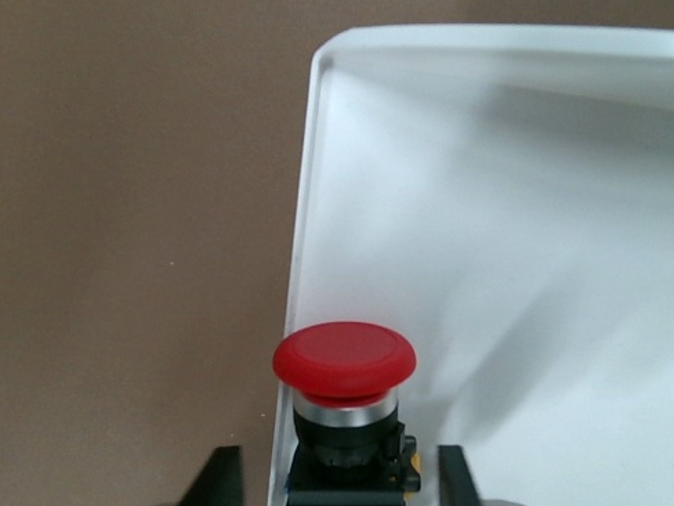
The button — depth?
0.143 metres or so.
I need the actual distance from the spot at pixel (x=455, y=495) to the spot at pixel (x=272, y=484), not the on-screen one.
Approximately 0.066 metres.
